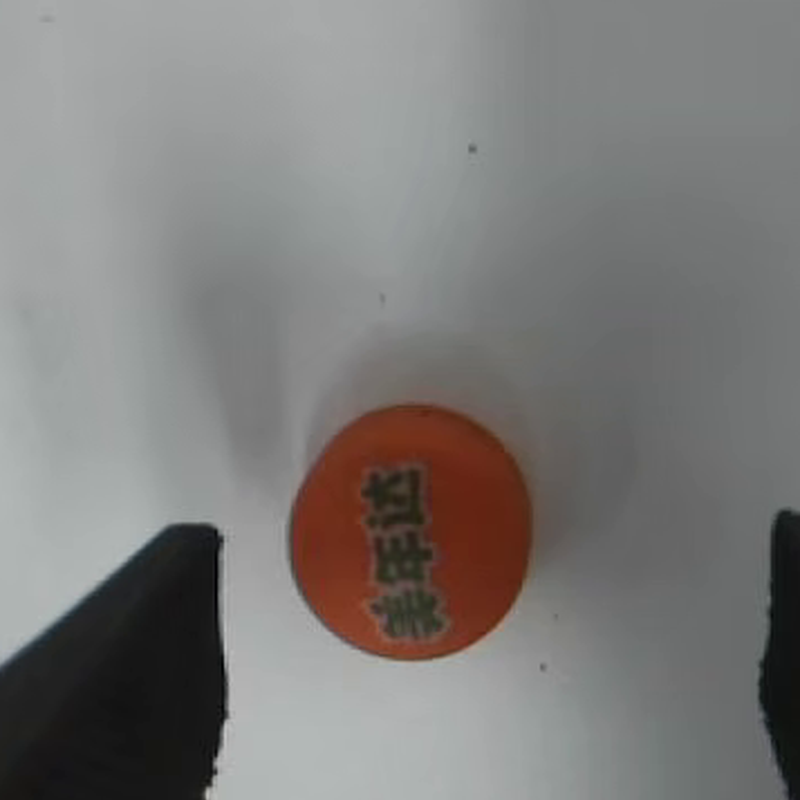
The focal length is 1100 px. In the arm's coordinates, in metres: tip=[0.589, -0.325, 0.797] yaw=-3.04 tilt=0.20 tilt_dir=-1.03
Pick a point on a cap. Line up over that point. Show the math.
Cap: at (411, 529)
Spot straight below the gripper: (500, 597)
Gap right in the image: about -0.010 m
Gap up in the image: about 0.008 m
Image right, in the arm's axes = (cos(yaw), sin(yaw)) = (cos(-3.04), sin(-3.04)) = (-0.995, -0.101)
Image up, in the arm's axes = (-sin(yaw), cos(yaw)) = (0.101, -0.995)
Move = gap right * image right + gap up * image up = -0.010 * (-0.995, -0.101) + 0.008 * (0.101, -0.995) = (0.011, -0.007) m
New position = tip + move = (0.589, -0.325) + (0.011, -0.007) = (0.600, -0.332) m
Length of the move = sqrt(0.011^2 + (-0.007)^2) = 0.013 m
Lined up before the move (within 0.02 m)? 0.013 < 0.02, so yes
